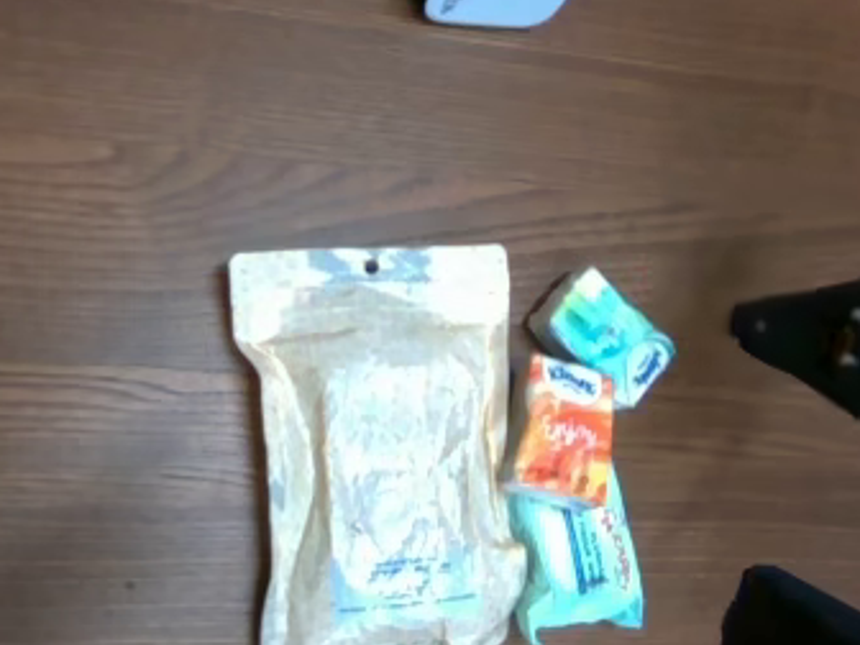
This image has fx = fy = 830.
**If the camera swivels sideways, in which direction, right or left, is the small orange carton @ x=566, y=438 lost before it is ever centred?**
left

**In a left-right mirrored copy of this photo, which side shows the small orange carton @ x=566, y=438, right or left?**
left

